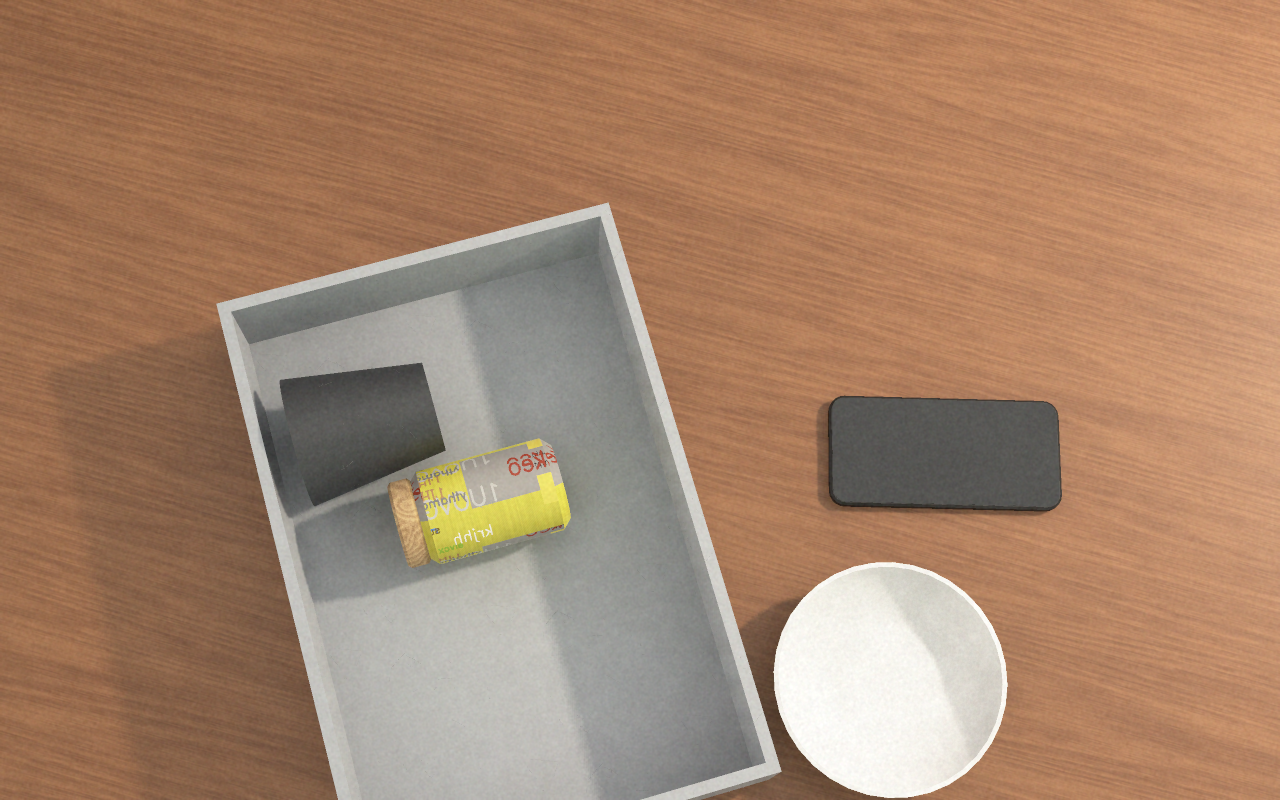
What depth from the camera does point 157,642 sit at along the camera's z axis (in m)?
1.219

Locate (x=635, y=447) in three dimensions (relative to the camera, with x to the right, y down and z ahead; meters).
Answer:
(-0.003, 0.032, 1.262)

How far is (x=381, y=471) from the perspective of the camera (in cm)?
120.0

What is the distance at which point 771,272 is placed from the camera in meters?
1.302

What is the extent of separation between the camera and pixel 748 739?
1.194 m

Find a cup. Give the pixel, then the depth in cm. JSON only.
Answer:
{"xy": [359, 426], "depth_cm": 117.9}

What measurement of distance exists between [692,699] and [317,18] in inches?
21.51

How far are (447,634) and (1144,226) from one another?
56.0 cm

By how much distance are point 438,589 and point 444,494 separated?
79 mm

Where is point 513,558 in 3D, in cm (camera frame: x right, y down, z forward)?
(-8.3, 10.4, 124.0)

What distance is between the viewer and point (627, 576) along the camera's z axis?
123.9 centimetres

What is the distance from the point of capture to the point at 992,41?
1.354 m

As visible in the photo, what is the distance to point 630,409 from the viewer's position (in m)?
1.269

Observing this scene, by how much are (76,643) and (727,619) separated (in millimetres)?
422

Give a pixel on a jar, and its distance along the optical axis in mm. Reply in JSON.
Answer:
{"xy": [480, 503], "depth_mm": 1186}

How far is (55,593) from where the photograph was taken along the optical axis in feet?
4.017

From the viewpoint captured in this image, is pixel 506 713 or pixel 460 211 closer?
pixel 506 713
